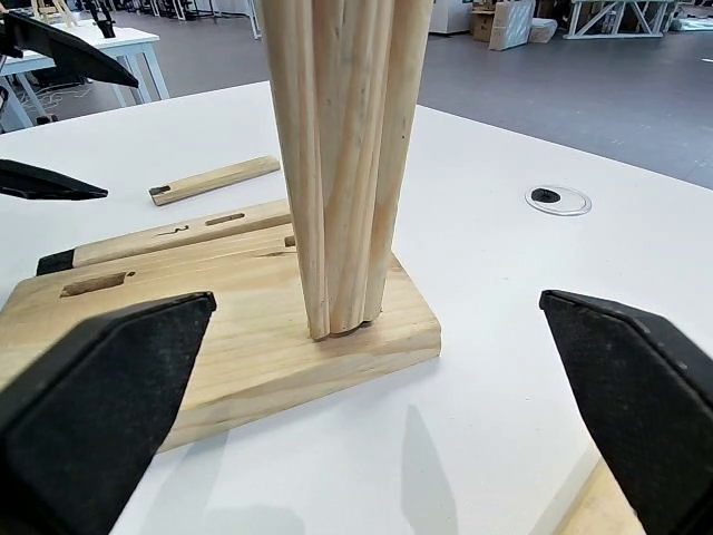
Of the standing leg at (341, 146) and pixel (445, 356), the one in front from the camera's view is the standing leg at (341, 146).
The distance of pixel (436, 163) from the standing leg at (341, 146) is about 31.5 cm.
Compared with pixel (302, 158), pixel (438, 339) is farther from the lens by 7.5 cm.
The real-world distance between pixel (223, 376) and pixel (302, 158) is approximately 11.3 cm.
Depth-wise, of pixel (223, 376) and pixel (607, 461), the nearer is pixel (607, 461).
